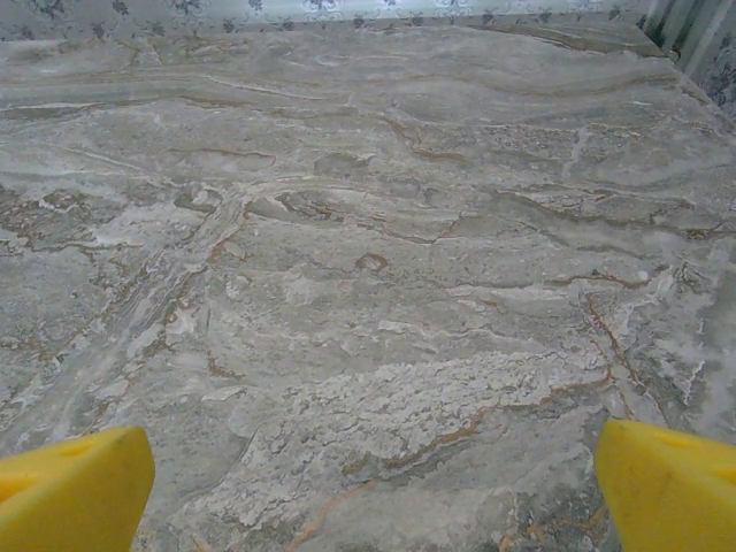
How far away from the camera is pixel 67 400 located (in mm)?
170

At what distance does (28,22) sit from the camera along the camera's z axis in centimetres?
38.7

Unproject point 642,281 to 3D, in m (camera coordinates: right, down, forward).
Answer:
(0.124, 0.002, 0.202)

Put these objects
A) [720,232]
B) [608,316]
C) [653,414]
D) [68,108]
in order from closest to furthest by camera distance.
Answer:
[653,414] < [608,316] < [720,232] < [68,108]

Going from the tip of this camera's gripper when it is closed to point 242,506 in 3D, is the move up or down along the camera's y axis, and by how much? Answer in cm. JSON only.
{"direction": "down", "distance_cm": 4.0}

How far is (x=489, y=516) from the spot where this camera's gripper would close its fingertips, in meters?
0.075

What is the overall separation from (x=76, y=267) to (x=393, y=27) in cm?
31.3

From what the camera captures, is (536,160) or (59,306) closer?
(59,306)

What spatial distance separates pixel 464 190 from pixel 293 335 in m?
0.123

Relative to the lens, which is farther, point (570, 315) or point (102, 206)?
point (102, 206)

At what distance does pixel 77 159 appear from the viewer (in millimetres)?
268

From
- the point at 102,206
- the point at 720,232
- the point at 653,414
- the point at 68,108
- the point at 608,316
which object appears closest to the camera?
the point at 653,414

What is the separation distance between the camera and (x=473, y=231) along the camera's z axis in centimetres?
22.4

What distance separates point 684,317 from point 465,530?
0.429ft

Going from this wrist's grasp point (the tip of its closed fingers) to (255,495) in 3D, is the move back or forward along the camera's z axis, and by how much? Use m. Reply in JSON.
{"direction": "forward", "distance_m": 0.055}

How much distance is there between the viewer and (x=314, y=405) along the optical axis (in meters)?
0.168

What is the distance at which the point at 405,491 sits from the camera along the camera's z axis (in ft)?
0.485

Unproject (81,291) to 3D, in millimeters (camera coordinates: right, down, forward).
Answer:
(-132, 7, 204)

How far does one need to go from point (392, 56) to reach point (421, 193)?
0.531 ft

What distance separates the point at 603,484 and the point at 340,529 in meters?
0.084

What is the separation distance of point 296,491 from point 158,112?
26.5cm

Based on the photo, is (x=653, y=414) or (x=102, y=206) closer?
(x=653, y=414)

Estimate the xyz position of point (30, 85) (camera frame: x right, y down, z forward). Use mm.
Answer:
(-249, -140, 326)

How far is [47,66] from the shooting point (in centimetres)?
34.6

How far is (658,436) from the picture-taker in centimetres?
7.8

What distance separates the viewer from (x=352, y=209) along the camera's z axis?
0.771 ft

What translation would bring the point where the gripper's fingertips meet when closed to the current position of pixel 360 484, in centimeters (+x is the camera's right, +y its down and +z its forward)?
(-0.4, 3.4, 5.6)
